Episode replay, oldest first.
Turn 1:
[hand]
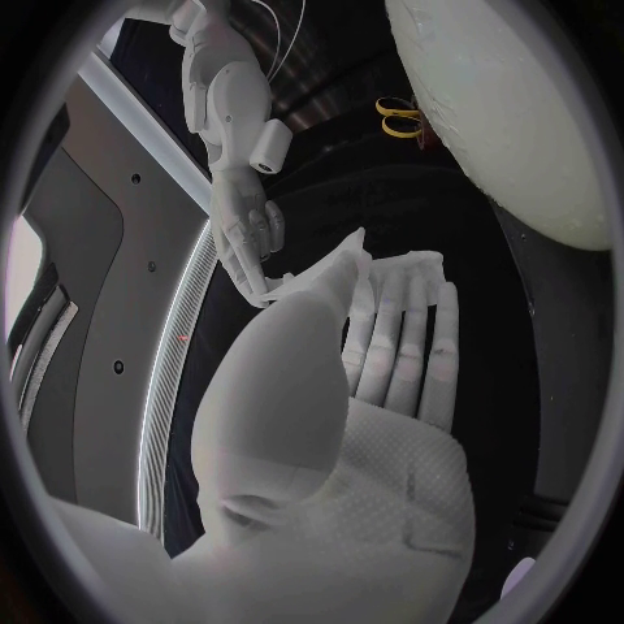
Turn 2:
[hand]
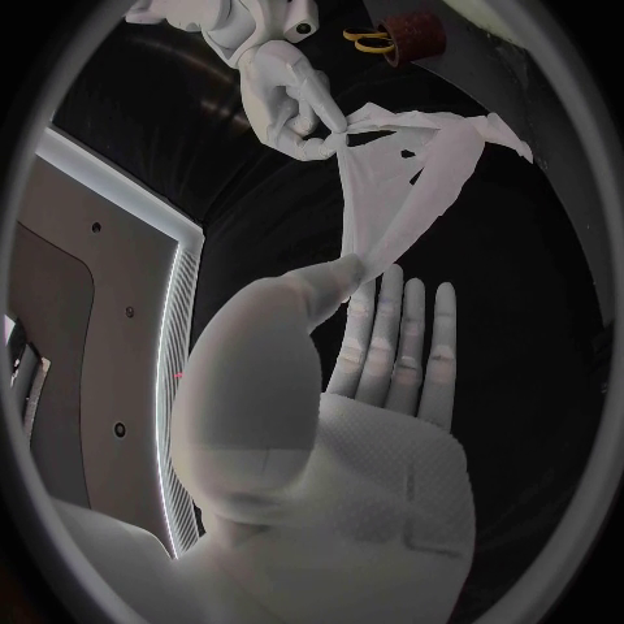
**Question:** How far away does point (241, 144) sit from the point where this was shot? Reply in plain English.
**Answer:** Somewhere near 0.896 m.

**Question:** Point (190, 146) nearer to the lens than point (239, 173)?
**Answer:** yes

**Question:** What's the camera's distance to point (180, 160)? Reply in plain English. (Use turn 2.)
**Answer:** 0.821 m, roughly.

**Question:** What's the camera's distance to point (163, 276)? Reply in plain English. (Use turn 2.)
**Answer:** 1.000 m or so.

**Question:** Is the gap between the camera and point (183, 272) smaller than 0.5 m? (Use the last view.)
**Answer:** no

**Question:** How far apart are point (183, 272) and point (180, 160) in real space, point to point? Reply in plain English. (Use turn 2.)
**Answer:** Estimated: 0.671 m.

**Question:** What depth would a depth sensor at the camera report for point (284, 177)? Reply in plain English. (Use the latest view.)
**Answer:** 0.866 m from the camera.

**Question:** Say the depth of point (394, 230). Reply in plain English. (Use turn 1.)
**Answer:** Approximately 0.626 m.

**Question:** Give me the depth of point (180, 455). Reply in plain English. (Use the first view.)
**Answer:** Somewhere near 0.889 m.

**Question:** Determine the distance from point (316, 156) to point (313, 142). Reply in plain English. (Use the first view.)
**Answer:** That's roughly 0.087 m.

